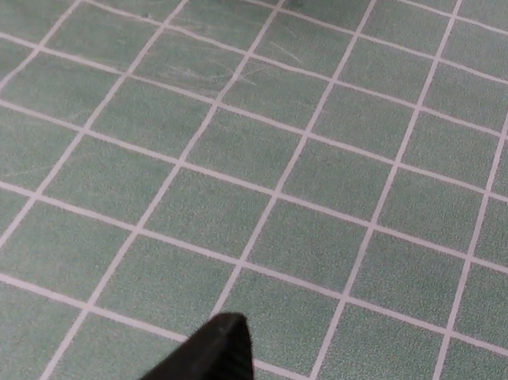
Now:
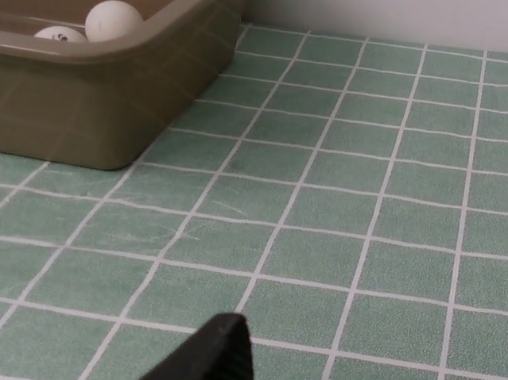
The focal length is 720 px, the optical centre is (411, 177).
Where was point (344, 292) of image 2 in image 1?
[388, 164]
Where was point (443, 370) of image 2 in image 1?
[469, 257]
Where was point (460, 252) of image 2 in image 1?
[505, 136]
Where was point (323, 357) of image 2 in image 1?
[363, 229]
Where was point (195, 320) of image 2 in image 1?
[248, 174]
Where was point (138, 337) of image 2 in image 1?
[196, 183]
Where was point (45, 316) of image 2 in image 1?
[110, 150]
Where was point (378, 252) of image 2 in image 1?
[425, 125]
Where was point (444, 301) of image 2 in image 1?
[482, 188]
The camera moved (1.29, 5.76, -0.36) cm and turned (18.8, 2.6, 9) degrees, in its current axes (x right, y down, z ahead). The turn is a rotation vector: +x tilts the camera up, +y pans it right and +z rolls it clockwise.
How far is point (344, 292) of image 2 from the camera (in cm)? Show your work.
Same point in image 1: (388, 164)
Lens distortion: small
With the camera's turn undone = (388, 164) rotated by (-18.8, -2.6, -9) degrees = (371, 414)
Disparity in y = 414 - 292 = 122 px
Pixels from centre = 414 - 177 = 237 px
Depth = (focal length · move down - pixels from centre · move ahead) / disparity = (720 · 5.76 - 237 · (-0.36)) / 122 = (4147.2 - (-85.32)) / 122 = 4232.52 / 122 = 34.7 cm
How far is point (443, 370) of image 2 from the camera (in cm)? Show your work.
Same point in image 1: (469, 257)
Lens distortion: small
With the camera's turn undone = (469, 257) rotated by (-18.8, -2.6, -9) degrees = (473, 504)
Disparity in y = 504 - 370 = 134 px
Pixels from centre = 504 - 177 = 327 px
Depth = (focal length · move down - pixels from centre · move ahead) / disparity = (720 · 5.76 - 327 · (-0.36)) / 134 = (4147.2 - (-117.72)) / 134 = 4264.92 / 134 = 31.8 cm
